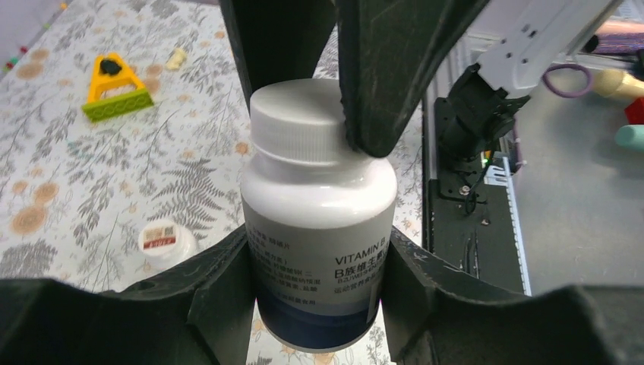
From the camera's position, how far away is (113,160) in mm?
477

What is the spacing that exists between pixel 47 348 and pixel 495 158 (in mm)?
585

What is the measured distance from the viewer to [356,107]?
6.9 cm

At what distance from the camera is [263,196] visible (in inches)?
3.50

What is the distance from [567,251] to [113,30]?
855 mm

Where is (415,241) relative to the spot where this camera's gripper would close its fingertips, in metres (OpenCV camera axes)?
(0.129, 0.058, 0.301)

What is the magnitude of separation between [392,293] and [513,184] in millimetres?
478

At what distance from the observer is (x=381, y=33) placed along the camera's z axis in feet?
0.213

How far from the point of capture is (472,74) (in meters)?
0.406

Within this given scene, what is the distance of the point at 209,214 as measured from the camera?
0.447m

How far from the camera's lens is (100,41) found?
59.8cm

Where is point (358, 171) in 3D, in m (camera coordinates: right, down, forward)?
(0.009, -0.004, 0.087)

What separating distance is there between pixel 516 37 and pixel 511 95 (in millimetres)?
62

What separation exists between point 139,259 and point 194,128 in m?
0.214

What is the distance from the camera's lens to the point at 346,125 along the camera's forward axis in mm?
75

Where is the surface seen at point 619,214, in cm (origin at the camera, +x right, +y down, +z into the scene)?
(44.9, 4.3, 49.1)

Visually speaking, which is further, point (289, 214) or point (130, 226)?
point (130, 226)

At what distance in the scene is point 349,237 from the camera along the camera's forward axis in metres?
0.089

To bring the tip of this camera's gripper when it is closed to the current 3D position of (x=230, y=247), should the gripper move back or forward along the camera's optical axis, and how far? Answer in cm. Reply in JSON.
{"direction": "back", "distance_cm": 4.4}

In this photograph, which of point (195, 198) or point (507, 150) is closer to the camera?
point (195, 198)

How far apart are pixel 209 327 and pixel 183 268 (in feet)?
0.061

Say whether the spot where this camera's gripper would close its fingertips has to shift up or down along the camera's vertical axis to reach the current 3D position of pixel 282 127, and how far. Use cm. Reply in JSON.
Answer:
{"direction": "up", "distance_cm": 3.3}

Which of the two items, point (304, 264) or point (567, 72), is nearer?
point (304, 264)

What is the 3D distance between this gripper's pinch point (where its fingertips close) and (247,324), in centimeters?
5.1

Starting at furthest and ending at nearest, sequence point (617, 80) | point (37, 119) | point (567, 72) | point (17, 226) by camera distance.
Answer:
point (567, 72)
point (617, 80)
point (37, 119)
point (17, 226)

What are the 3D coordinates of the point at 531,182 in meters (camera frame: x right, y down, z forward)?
(0.326, -0.006, 0.509)

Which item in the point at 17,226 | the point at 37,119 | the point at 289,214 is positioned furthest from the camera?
the point at 37,119
